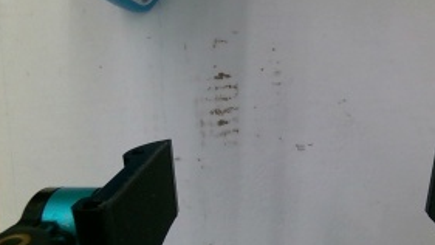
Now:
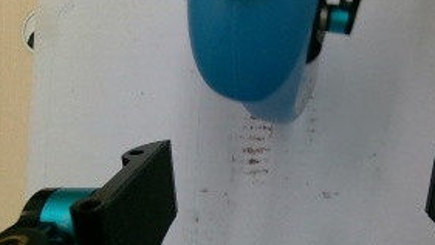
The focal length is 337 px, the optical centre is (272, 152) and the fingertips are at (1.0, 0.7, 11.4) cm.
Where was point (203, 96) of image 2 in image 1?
[163, 62]
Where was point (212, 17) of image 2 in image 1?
out of view
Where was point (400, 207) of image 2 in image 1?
[376, 150]
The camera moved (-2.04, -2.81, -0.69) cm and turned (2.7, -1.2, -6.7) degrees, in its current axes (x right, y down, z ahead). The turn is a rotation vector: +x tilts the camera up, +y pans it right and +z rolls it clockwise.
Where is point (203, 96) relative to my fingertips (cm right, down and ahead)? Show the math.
In image 1: (163, 62)
Lens distortion: small
With the camera's turn undone = (163, 62) rotated by (-2.7, 1.2, 6.7) degrees = (182, 68)
Shift in y = 68 − 96 = -28 px
Pixels from centre = 68 − 152 = -84 px
Depth = (focal length × move down − pixels from centre × move ahead) ÷ shift = (337 × (-2.81) − (-84) × (-0.69)) ÷ (-28) = (-946.97 − 57.96) ÷ (-28) = -1004.93 ÷ (-28) = 35.9 cm
Right of the camera = (x − centre x) × depth ÷ focal length = (203 − 272) × 35.9 ÷ 337 = -7.4 cm
Down from the camera = (y − centre y) × depth ÷ focal length = (96 − 152) × 35.9 ÷ 337 = -6.0 cm
Offset = (right, down, depth) − fingertips = (-7.4, -6.0, 35.9) − (1.0, 0.7, 11.4) = (-8.4, -6.7, 24.5) cm
Between the fingers? no
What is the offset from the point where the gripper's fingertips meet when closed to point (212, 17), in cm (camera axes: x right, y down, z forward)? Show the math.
In image 1: out of view, so can't triangulate
Estimated depth ≈ 12.2 cm
Right of the camera = (x − centre x) × depth ÷ focal length = (212 − 272) × 12.2 ÷ 337 = -2.2 cm
Down from the camera = (y − centre y) × depth ÷ focal length = (17 − 152) × 12.2 ÷ 337 = -4.9 cm
Offset = (right, down, depth) − fingertips = (-2.2, -4.9, 12.2) − (1.0, 0.7, 11.4) = (-3.2, -5.6, 0.8) cm
Between the fingers? no
